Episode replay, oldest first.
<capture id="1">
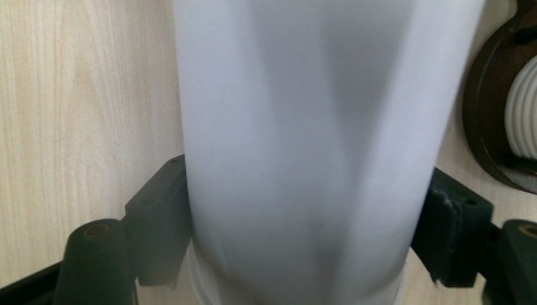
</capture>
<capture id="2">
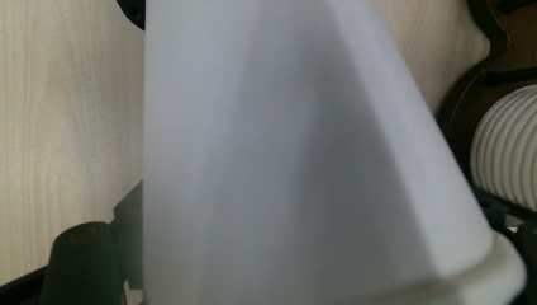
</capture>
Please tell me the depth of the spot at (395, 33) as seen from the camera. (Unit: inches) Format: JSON {"answer_in": 6.1}
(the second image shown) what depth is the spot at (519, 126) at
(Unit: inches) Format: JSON {"answer_in": 5.2}
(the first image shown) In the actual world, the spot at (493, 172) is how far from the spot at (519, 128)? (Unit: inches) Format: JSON {"answer_in": 1.2}
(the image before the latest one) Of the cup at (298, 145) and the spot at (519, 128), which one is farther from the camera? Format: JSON {"answer": "spot at (519, 128)"}
